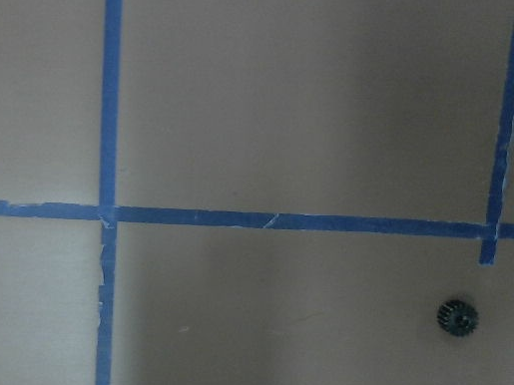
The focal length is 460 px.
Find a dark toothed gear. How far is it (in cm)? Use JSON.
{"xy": [457, 317], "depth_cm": 29.7}
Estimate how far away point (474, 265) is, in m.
0.30
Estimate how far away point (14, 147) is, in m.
0.29
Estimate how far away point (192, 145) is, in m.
0.29
